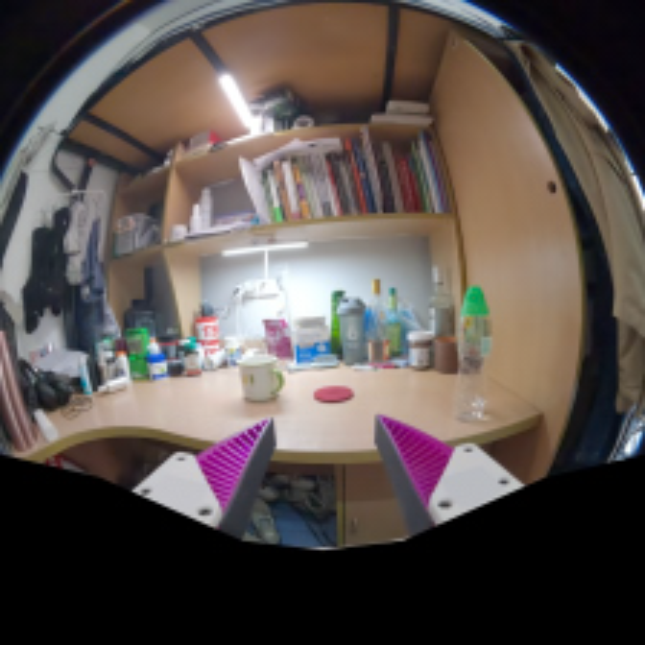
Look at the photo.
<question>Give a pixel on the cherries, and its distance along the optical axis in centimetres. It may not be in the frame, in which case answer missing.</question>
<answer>missing</answer>
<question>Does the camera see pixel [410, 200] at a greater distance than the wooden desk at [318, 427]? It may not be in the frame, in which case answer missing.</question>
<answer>yes</answer>
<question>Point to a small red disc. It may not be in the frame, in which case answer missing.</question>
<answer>[335, 393]</answer>
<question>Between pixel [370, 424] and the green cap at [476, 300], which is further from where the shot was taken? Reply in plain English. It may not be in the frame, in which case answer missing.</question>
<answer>The farther one is pixel [370, 424].</answer>
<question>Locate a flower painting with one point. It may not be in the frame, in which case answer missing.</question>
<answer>missing</answer>
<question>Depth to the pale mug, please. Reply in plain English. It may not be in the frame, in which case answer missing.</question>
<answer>Approximately 53.8 centimetres.</answer>
